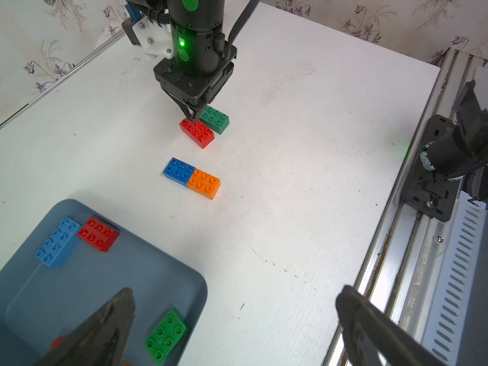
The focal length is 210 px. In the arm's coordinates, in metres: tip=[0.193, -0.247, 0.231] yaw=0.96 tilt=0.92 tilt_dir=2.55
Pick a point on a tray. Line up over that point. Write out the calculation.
Tray: at (27, 304)
Where the gripper would land: (242, 289)
Error right in the image ≈ -0.313 m
Error up in the image ≈ -0.017 m
Image right, in the arm's axes = (cos(yaw), sin(yaw)) = (cos(0.96), sin(0.96)) = (0.574, 0.819)
Image up, in the arm's axes = (-sin(yaw), cos(yaw)) = (-0.819, 0.574)
Move = error right × image right + error up × image up = -0.313 × (0.574, 0.819) + (-0.017) × (-0.819, 0.574) = (-0.166, -0.266) m
New position = tip + move = (0.193, -0.247) + (-0.166, -0.266) = (0.027, -0.513) m
Length of the move = √((-0.166)² + (-0.266)²) = 0.314 m
Lined up to begin with (within 0.02 m)? 0.314 ≥ 0.02, so no
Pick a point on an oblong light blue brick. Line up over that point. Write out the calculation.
Oblong light blue brick: at (57, 242)
Where the gripper would land: (242, 289)
Error right in the image ≈ -0.281 m
Error up in the image ≈ 0.061 m
Image right, in the arm's axes = (cos(yaw), sin(yaw)) = (cos(0.96), sin(0.96)) = (0.574, 0.819)
Image up, in the arm's axes = (-sin(yaw), cos(yaw)) = (-0.819, 0.574)
Move = error right × image right + error up × image up = -0.281 × (0.574, 0.819) + 0.061 × (-0.819, 0.574) = (-0.211, -0.195) m
New position = tip + move = (0.193, -0.247) + (-0.211, -0.195) = (-0.018, -0.442) m
Length of the move = √((-0.211)² + (-0.195)²) = 0.287 m
Lined up to begin with (within 0.02 m)? 0.287 ≥ 0.02, so no
